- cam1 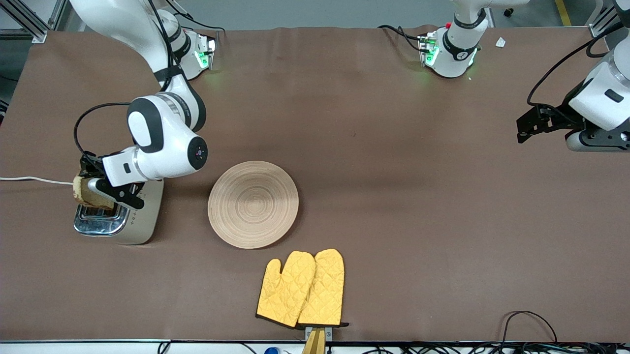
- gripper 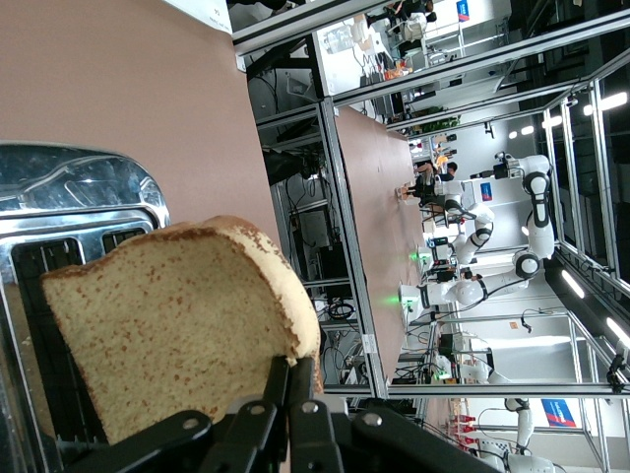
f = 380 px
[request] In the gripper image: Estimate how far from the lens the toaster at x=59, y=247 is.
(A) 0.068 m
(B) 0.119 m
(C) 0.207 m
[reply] C
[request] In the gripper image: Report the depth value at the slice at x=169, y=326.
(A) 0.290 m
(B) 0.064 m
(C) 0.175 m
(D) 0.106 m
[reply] C
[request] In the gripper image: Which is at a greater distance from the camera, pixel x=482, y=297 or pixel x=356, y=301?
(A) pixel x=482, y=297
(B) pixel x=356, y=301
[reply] A
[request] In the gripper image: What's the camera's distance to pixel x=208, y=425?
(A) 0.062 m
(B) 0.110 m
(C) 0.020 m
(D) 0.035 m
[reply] B
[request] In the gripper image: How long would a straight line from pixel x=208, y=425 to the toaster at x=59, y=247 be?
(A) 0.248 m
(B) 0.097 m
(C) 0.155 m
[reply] C
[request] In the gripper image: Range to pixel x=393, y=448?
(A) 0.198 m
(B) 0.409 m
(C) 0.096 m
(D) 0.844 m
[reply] C
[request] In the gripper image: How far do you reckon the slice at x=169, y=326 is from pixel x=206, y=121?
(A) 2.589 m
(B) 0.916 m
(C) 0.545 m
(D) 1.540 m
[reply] C
